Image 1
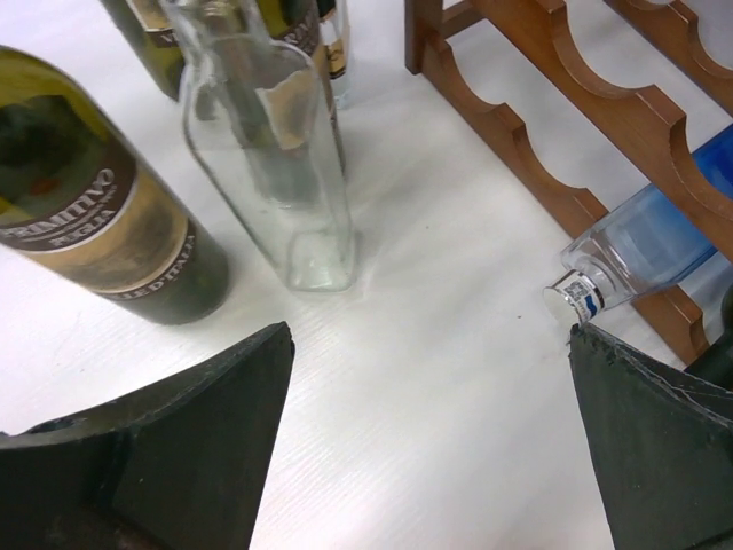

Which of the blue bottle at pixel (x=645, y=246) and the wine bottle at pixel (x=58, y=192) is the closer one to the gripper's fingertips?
The wine bottle

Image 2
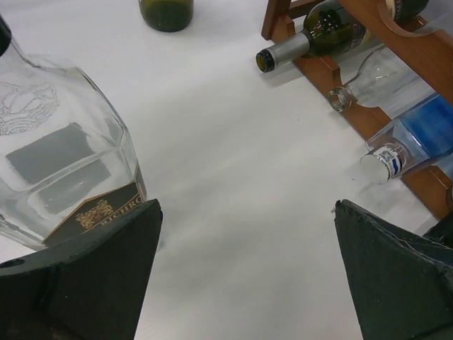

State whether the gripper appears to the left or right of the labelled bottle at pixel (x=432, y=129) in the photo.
Left

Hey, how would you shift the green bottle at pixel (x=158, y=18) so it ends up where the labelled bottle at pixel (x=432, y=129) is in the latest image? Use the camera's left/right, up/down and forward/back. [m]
Right: 0.299 m, down: 0.162 m and back: 0.108 m

